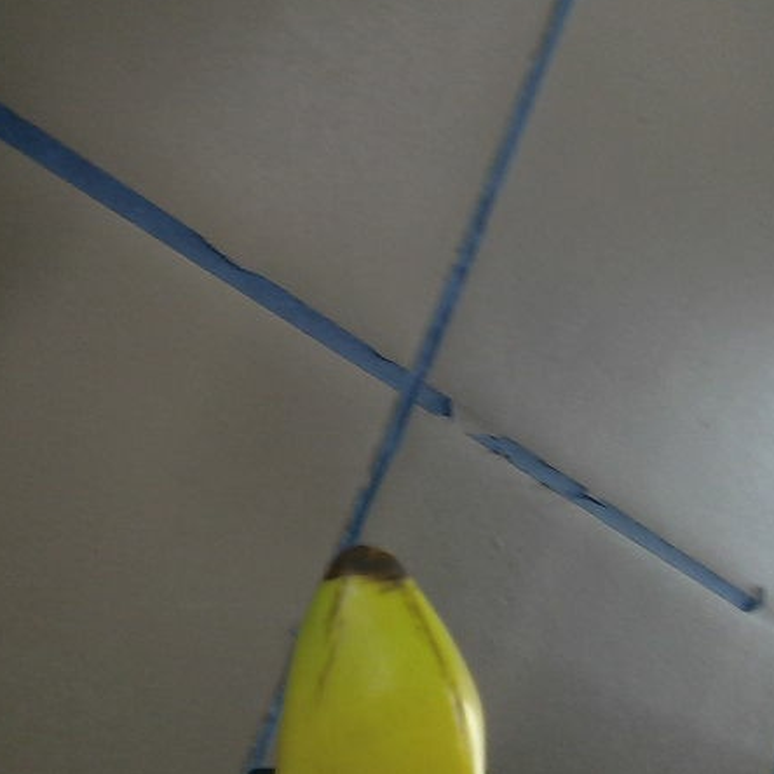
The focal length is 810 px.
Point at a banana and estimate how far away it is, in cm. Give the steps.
Pixel: (384, 710)
Edge pixels: (290, 671), (468, 671)
Size in the image = 468 - 290 = 178 px
Actual size ≈ 2.8 cm
Depth = focal length · actual size / size in the image = 810 · 2.8 / 178 = 12.7 cm
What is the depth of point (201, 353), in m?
0.246
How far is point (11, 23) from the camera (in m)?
0.223
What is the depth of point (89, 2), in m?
0.229
